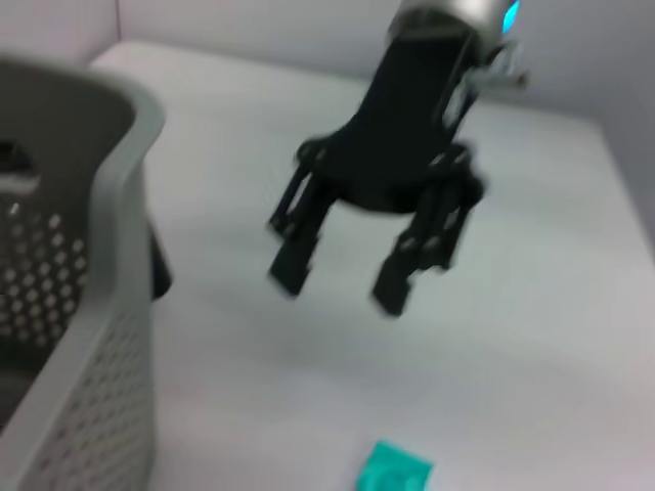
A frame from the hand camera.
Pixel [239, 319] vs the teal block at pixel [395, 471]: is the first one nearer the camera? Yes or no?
no
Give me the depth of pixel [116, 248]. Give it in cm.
Close to 18.5 cm.
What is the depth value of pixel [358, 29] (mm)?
750 mm.
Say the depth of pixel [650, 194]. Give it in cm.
Roughly 84.4 cm from the viewpoint.
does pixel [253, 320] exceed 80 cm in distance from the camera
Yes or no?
no
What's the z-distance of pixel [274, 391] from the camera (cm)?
Roughly 36.7 cm.
